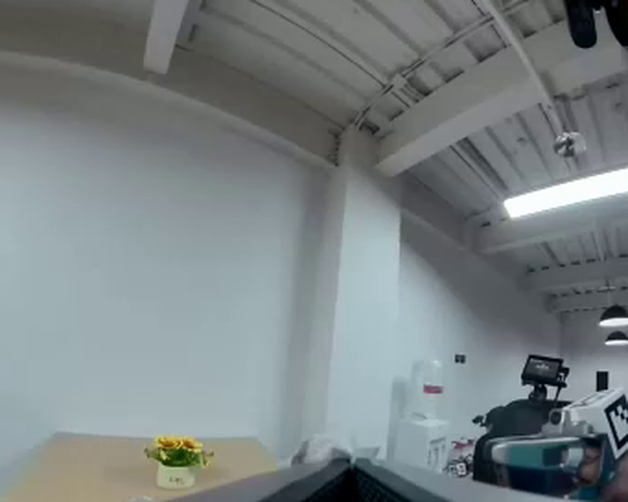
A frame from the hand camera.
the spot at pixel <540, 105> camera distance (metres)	1.48
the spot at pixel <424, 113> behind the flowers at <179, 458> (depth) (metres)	1.02
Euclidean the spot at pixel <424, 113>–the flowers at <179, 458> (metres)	2.10
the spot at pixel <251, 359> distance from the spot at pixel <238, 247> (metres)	0.61
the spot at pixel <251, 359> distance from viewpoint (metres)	1.37
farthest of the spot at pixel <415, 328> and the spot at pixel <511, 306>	spot at pixel <511, 306>
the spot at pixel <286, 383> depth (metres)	1.43
